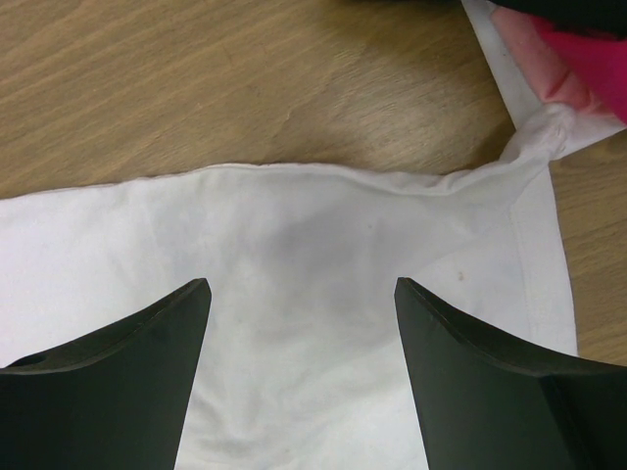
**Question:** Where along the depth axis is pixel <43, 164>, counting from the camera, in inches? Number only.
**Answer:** 7.7

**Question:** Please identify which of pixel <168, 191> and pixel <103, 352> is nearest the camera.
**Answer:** pixel <103, 352>

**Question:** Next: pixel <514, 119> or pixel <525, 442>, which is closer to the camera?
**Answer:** pixel <525, 442>

